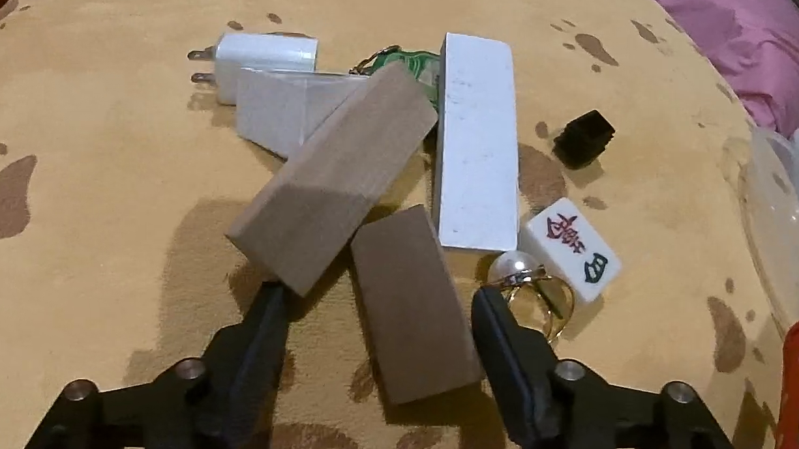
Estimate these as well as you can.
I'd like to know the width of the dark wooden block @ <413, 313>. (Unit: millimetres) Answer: 30 mm.
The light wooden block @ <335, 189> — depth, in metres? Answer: 0.127 m.
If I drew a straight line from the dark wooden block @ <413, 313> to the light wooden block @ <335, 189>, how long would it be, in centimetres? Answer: 4.5 cm.
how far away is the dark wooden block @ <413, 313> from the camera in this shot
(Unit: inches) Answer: 4.6 in.
